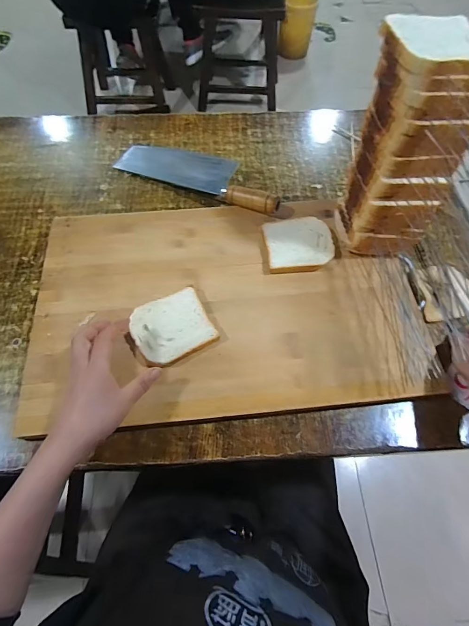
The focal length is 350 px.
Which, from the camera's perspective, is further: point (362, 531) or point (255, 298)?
point (362, 531)

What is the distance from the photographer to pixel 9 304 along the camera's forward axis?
1.721 ft

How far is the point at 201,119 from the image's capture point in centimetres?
72.2

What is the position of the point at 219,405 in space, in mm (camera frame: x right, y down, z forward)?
(-18, 116, 441)

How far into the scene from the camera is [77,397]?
37.6 centimetres

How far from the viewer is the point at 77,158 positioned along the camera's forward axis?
0.664 meters

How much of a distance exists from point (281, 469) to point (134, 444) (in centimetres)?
25.6

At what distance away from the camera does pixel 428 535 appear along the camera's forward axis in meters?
0.957

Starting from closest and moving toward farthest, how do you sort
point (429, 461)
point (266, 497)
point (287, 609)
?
point (287, 609) < point (266, 497) < point (429, 461)

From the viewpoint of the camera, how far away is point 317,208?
1.921 ft

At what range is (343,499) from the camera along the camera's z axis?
0.988 meters

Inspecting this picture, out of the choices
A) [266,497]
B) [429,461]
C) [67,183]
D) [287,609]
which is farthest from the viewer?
[429,461]

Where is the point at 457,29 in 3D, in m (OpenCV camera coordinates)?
(0.233, -0.297, 0.366)

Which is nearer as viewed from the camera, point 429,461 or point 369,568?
point 369,568

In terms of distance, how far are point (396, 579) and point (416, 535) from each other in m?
0.122

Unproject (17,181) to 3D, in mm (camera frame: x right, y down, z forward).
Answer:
(-395, -239, 640)

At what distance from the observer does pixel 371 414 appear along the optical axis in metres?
0.444

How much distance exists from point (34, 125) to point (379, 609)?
135.8cm

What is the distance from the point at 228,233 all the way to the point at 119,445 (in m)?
0.344

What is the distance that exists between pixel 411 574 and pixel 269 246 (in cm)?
97.8

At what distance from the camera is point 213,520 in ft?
1.804

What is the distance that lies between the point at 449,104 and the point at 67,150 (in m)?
0.634
